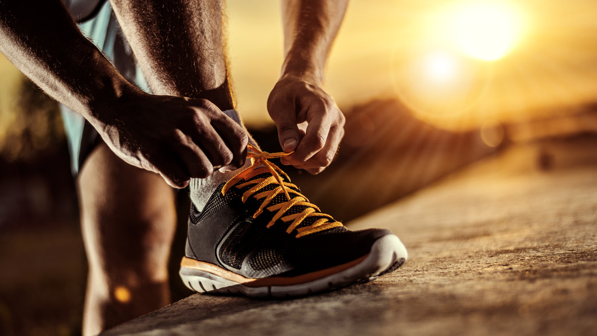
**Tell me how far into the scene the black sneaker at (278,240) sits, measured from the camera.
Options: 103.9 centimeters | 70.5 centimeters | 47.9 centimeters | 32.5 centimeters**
70.5 centimeters

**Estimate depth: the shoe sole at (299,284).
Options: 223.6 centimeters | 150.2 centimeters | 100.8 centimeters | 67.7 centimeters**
67.7 centimeters

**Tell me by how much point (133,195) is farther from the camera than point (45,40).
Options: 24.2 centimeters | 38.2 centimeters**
38.2 centimeters

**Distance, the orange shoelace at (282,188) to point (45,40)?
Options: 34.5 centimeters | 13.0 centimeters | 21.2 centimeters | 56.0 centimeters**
34.5 centimeters

